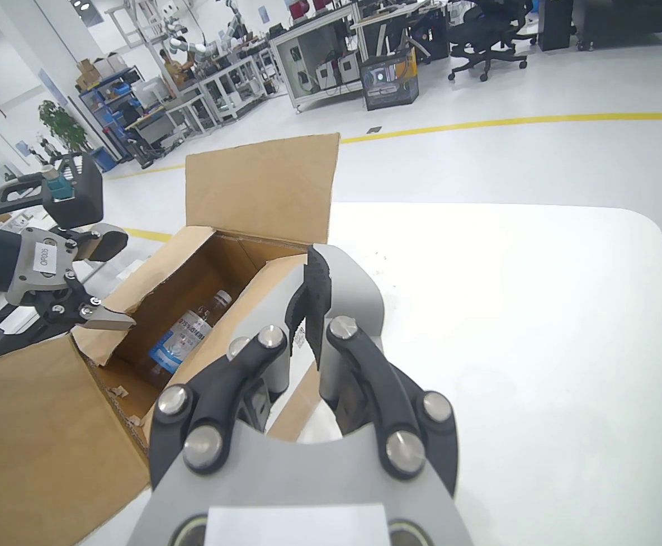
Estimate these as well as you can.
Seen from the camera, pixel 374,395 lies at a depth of 2.8 in.
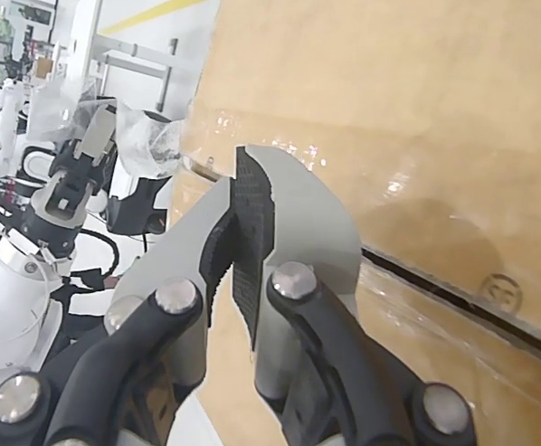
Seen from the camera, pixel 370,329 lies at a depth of 5.5 in.
